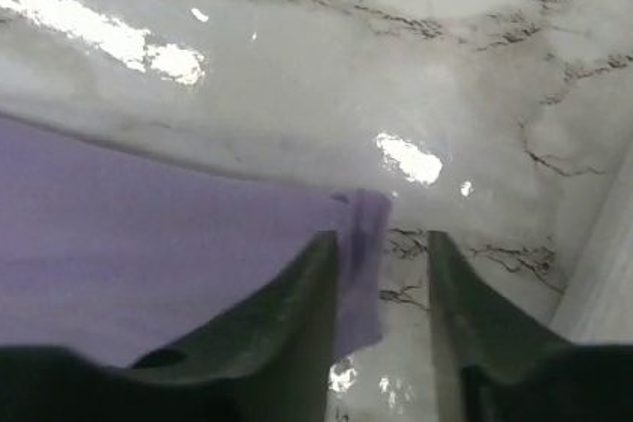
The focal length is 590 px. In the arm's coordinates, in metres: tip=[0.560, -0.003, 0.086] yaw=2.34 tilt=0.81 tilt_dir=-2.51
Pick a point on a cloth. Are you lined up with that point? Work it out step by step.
Cloth: pixel (59, 240)
Where the gripper would land if it went straight down: (364, 210)
Error right in the image ≈ -0.099 m
Error up in the image ≈ -0.006 m
Image right, in the arm's axes = (cos(yaw), sin(yaw)) = (cos(2.34), sin(2.34)) = (-0.696, 0.718)
Image up, in the arm's axes = (-sin(yaw), cos(yaw)) = (-0.718, -0.696)
Move = error right × image right + error up × image up = -0.099 × (-0.696, 0.718) + (-0.006) × (-0.718, -0.696) = (0.073, -0.067) m
New position = tip + move = (0.560, -0.003) + (0.073, -0.067) = (0.633, -0.070) m
Distance to move = √(0.073² + (-0.067)²) = 0.099 m
Lined up (within 0.02 m)? 0.099 ≥ 0.02, so no
